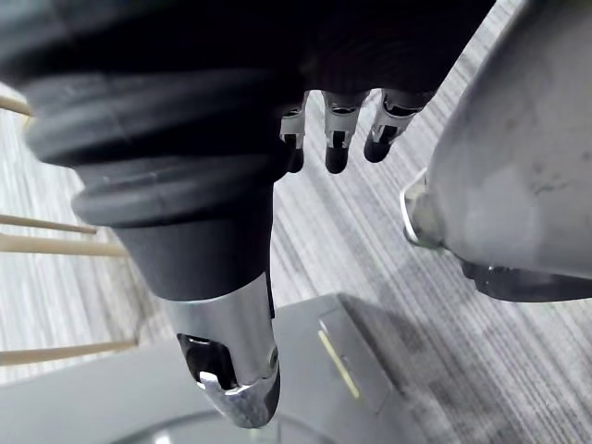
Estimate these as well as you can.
Quick one: depth of pixel (x=164, y=395) in inches? Answer: 8.5in
How far back from the lens is pixel (x=177, y=278) in inches? Answer: 2.5in
Judging from the image, how far is pixel (x=254, y=400) from pixel (x=177, y=278) in inches? Answer: 1.7in
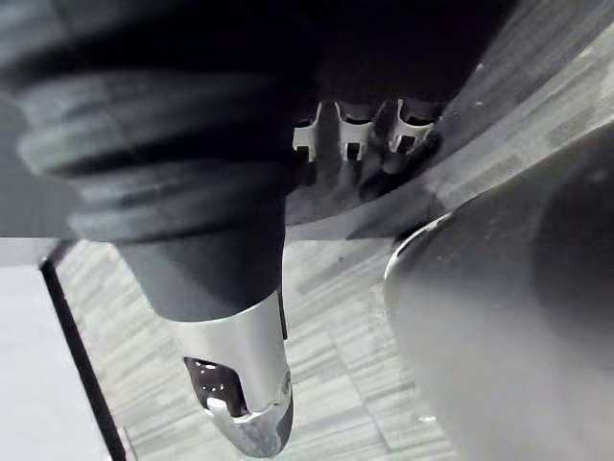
Quick one: depth of pixel (x=127, y=447) in inches? Answer: 41.9in
How far back from the lens is pixel (x=331, y=323) in inches? Answer: 26.0in
Judging from the image, how far is pixel (x=106, y=259) from pixel (x=268, y=285) in inches? Answer: 51.5in
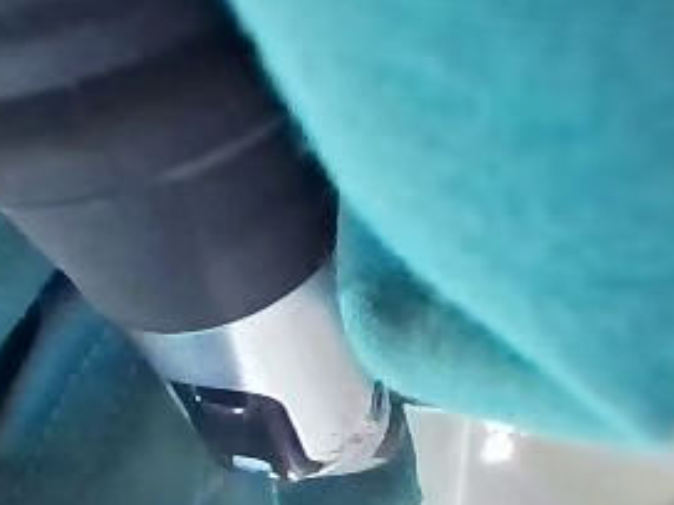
Quick one: depth of pixel (x=33, y=407) in inches? Answer: 3.4in
How far back from the lens is pixel (x=563, y=387) in inches? Answer: 2.6in
Judging from the image, how far is pixel (x=33, y=407) from pixel (x=214, y=273) in inches? Answer: 1.3in
